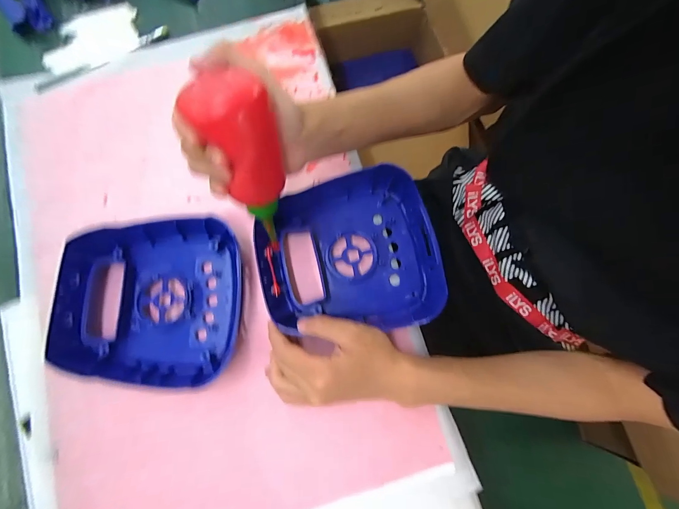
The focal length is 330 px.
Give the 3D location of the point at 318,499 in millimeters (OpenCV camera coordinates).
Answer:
(-20, 229, 307)

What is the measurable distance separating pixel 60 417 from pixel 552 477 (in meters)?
1.412

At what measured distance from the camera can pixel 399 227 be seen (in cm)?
37.0

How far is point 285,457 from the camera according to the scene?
326mm

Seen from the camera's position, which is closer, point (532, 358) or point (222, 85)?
point (222, 85)

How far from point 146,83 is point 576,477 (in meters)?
1.579

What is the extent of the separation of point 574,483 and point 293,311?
1340mm

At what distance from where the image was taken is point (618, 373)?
0.317 meters

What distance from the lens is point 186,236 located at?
0.363 meters

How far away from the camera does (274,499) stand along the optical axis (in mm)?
308

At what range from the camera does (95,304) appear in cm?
33.3

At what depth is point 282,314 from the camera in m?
0.316

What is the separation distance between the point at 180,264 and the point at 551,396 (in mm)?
400

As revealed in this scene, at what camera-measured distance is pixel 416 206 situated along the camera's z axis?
353 mm

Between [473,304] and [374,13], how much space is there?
2.949 feet

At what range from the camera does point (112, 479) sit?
1.057 ft

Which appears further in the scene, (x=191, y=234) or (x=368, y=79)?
(x=368, y=79)

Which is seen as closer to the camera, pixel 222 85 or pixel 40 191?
pixel 222 85

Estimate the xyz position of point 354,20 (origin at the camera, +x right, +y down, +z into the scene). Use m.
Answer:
(0.045, -0.681, 0.957)

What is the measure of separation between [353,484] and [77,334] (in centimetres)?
30.4

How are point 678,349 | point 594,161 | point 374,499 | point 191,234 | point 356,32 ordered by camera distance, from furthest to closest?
point 356,32, point 191,234, point 374,499, point 594,161, point 678,349

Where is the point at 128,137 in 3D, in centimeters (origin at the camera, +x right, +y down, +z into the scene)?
(-25.4, -14.0, 39.5)

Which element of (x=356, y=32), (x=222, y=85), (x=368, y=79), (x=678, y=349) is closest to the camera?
(x=222, y=85)
